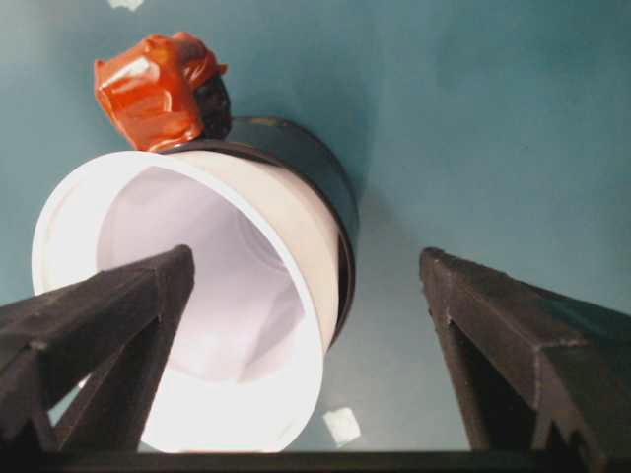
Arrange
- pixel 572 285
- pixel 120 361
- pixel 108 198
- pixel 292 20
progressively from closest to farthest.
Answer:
pixel 120 361 < pixel 108 198 < pixel 292 20 < pixel 572 285

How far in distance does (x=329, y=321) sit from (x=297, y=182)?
0.118 ft

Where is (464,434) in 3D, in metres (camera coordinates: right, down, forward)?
(0.056, 0.070, 0.253)

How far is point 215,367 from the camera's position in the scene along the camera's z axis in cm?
18.6

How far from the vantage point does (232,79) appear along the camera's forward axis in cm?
21.2

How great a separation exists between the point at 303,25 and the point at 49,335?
164 millimetres

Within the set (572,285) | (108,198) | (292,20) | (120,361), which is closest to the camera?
(120,361)

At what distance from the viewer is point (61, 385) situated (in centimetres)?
6.8

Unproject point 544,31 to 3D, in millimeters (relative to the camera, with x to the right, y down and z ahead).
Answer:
(70, -76, 199)

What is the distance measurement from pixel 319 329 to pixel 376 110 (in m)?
0.101

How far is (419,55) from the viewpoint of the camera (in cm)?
20.5

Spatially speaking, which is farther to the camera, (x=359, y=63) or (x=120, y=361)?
(x=359, y=63)

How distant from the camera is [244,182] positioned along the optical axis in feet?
0.440

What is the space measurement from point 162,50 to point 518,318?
11.5cm

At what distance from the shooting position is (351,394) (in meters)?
0.250

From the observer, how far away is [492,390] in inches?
3.91

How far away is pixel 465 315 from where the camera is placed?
0.095 metres

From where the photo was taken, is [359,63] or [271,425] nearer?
[271,425]

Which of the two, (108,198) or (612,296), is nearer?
(108,198)

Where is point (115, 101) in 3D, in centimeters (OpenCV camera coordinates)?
(-5.3, -4.1, 15.2)

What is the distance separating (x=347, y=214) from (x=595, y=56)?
0.099m

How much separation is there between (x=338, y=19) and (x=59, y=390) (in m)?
0.168

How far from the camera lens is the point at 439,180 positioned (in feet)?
0.717
